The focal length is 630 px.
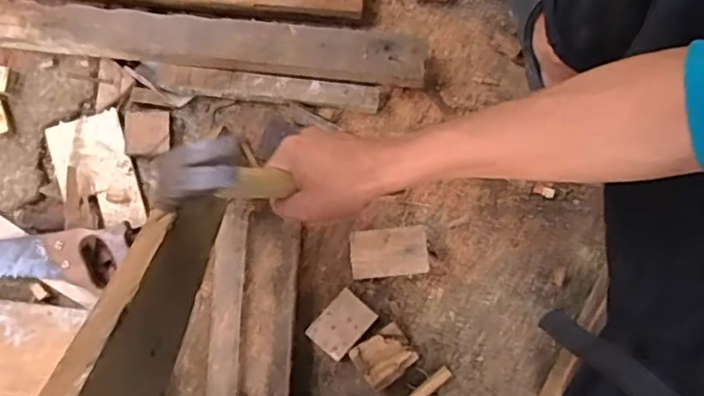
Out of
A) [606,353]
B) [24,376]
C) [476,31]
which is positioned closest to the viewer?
[606,353]

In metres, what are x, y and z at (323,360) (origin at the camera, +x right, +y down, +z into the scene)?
(-0.038, 0.213, 0.832)

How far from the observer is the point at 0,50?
90.3 centimetres

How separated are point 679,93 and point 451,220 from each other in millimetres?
485

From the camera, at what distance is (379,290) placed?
84.0cm

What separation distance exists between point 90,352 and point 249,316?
0.440 meters

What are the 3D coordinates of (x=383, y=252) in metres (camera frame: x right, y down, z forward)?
(0.040, 0.069, 0.808)

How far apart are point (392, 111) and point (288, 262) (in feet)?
0.846

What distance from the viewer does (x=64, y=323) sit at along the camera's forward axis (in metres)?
0.811

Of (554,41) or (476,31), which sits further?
(476,31)

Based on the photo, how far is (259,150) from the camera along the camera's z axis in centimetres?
86.5

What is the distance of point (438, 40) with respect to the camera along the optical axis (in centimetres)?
91.2

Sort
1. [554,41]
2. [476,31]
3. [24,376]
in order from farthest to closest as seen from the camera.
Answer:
[476,31] > [24,376] > [554,41]

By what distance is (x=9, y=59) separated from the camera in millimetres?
900

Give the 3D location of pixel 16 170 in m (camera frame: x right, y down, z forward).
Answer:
(-0.463, -0.038, 0.872)

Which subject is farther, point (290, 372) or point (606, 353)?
point (290, 372)

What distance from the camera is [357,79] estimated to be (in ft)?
2.857

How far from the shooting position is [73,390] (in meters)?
0.334

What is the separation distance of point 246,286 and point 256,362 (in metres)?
0.096

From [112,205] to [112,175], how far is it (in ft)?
0.139

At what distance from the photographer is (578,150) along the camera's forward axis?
1.407ft

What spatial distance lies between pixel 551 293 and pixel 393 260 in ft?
0.719

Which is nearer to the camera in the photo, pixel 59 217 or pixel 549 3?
pixel 549 3
